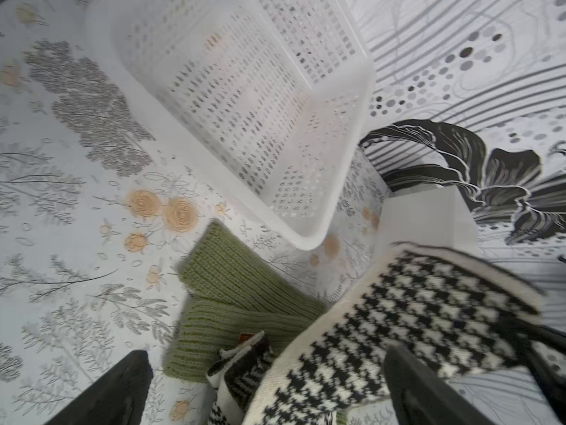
lateral move to align with the knit at (x=431, y=298) ... right 19 cm
fingertips → the green knitted cloth at (x=245, y=300) ... 23 cm
the knit at (x=431, y=298) offset from the jaw tips along pointing direction ... 14 cm
